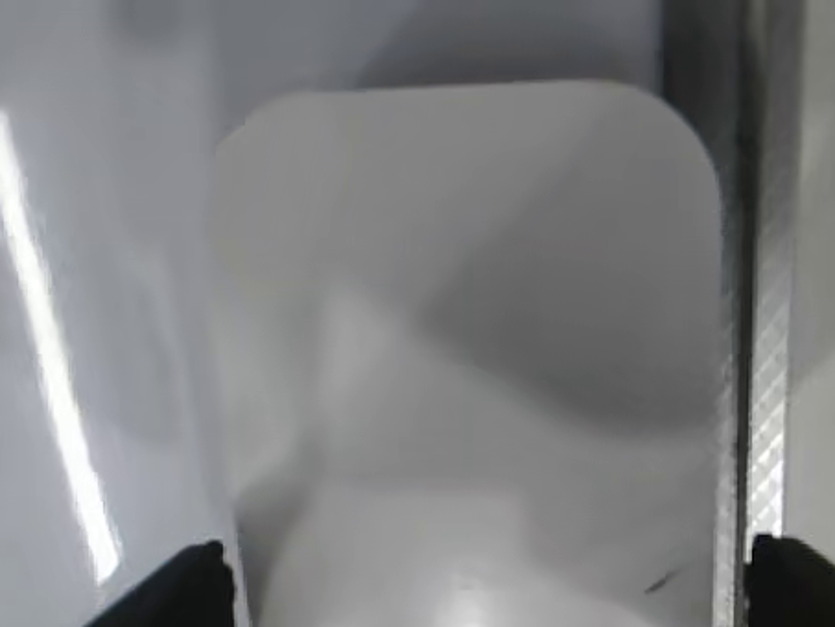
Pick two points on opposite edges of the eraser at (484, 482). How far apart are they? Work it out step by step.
Real size ≈ 6.0 cm
Endpoints: (231, 482), (716, 482)
Apparent size = 716 - 231 = 485 px
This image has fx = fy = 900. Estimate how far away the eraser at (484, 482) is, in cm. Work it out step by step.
Distance from the camera = focal length × real size / apparent size = 900 × 6.0 / 485 = 11.1 cm
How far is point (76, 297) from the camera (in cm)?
13.9
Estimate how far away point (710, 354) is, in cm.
10.3
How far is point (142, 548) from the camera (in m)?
0.156
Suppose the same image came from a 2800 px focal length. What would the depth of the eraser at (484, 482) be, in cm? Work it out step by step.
Distance from the camera = focal length × real size / apparent size = 2800 × 6.0 / 485 = 34.6 cm
